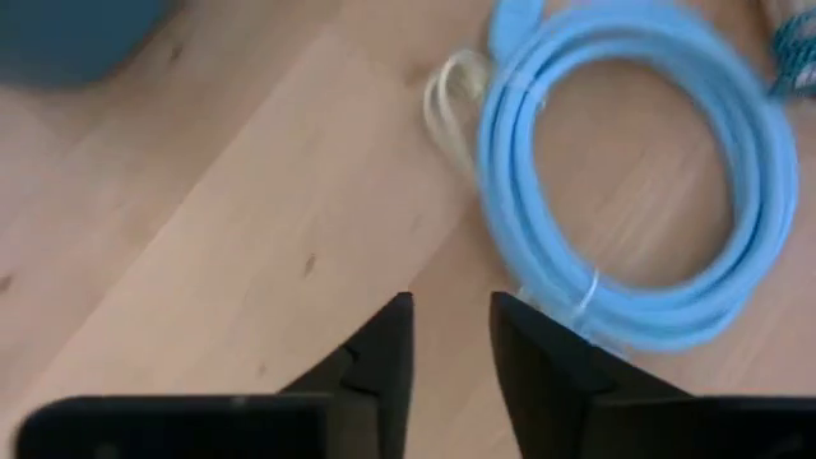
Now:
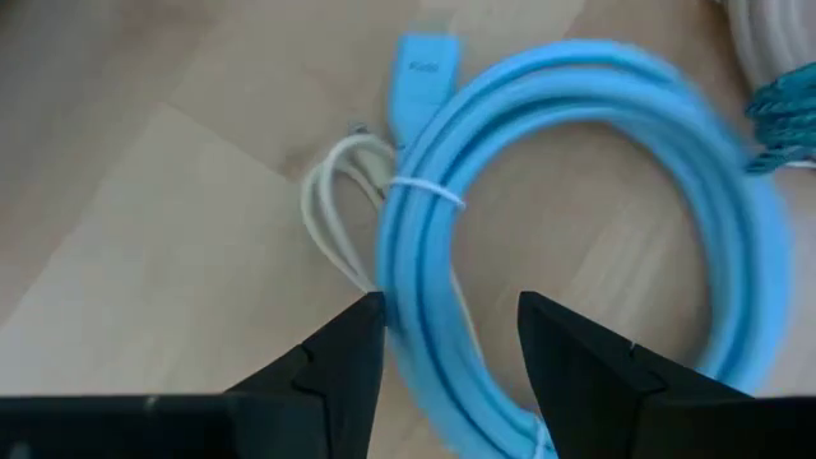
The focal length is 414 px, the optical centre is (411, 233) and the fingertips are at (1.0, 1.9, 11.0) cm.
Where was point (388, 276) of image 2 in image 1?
[488, 151]
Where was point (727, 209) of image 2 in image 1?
[747, 134]
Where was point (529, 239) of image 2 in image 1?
[587, 153]
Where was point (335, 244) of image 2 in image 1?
[448, 131]
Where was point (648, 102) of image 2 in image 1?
[686, 40]
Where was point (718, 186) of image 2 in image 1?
[740, 113]
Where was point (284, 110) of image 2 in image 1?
[412, 35]
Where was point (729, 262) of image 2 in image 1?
[748, 178]
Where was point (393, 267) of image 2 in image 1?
[492, 144]
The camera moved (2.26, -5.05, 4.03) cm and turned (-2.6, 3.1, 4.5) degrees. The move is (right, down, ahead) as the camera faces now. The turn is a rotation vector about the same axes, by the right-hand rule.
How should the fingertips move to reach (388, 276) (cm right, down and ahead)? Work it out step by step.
Match in image 1: (488, 151)
Lens distortion: small
Corrected for the turn = (488, 151) rotated by (2.6, -3.1, -4.5) degrees = (458, 127)
Shift in y = 127 - 276 = -149 px
Pixels from centre = 127 - 233 = -106 px
Depth = (focal length * move down - pixels from centre * move ahead) / shift = (414 * (-5.05) - (-106) * 4.03) / (-149) = (-2090.7 - (-427.18)) / (-149) = -1663.52 / (-149) = 11.2 cm
Right of the camera = (x - centre x) * depth / focal length = (388 - 411) * 11.2 / 414 = -0.6 cm
Down from the camera = (y - centre y) * depth / focal length = (276 - 233) * 11.2 / 414 = 1.2 cm
From the fingertips = (right, down, depth) - fingertips = (-0.6, 1.2, 11.2) - (1.0, 1.9, 11.0) = (-1.6, -0.7, 0.2) cm
Between the fingers? yes
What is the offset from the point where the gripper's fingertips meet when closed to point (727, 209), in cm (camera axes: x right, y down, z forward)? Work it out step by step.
Match in image 1: (747, 134)
Lens distortion: small
Corrected for the turn = (747, 134) rotated by (2.6, -3.1, -4.5) degrees = (706, 94)
Shift in y = 94 - 209 = -115 px
Pixels from centre = 94 - 233 = -139 px
Depth = (focal length * move down - pixels from centre * move ahead) / shift = (414 * (-5.05) - (-139) * 4.03) / (-115) = (-2090.7 - (-560.17)) / (-115) = -1530.53 / (-115) = 13.3 cm
Right of the camera ≈ 10.3 cm
Down from the camera ≈ -0.8 cm
From the fingertips = (right, down, depth) - fingertips = (10.3, -0.8, 13.3) - (1.0, 1.9, 11.0) = (9.3, -2.7, 2.3) cm
Between the fingers? no
